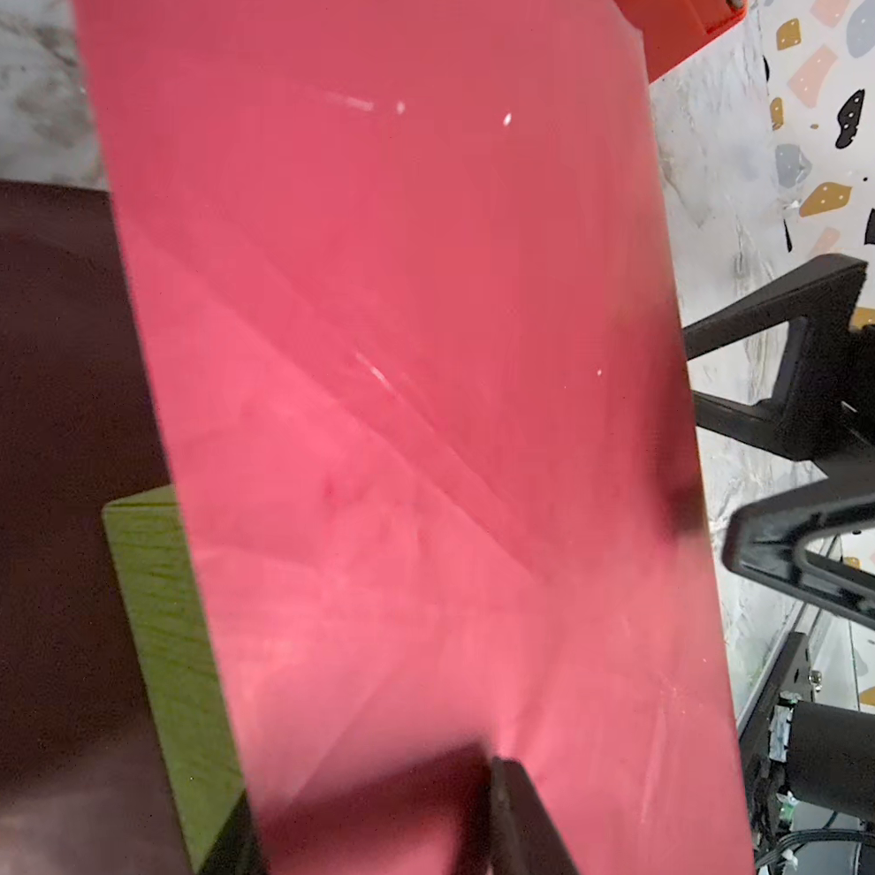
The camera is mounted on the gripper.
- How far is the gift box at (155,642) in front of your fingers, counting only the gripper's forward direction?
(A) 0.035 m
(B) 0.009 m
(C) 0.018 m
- A
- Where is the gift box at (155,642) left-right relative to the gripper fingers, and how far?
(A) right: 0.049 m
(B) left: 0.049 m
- B
